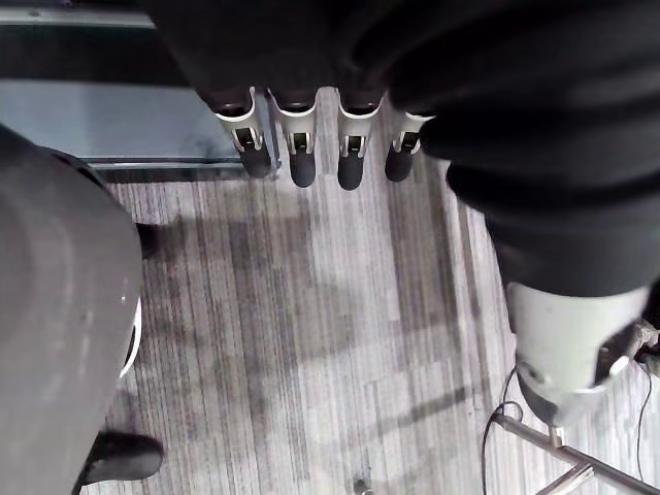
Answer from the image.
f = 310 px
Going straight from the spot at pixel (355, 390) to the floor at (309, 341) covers 0.15 m.
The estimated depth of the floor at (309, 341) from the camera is 0.63 m.
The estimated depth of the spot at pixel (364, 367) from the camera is 0.67 m.
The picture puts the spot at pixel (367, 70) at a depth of 0.07 m.
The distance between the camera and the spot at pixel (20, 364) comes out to 0.10 m.
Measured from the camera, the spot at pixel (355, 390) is 0.67 m away.
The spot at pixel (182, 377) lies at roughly 0.55 m from the camera.
